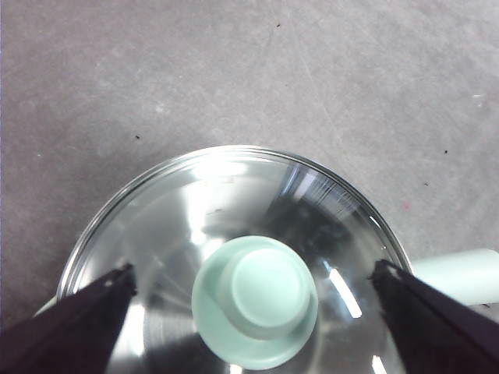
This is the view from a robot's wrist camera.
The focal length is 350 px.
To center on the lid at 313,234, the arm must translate right.
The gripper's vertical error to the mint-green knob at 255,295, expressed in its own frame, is 0.005 m down.
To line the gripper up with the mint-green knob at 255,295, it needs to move 0.001 m to the left.
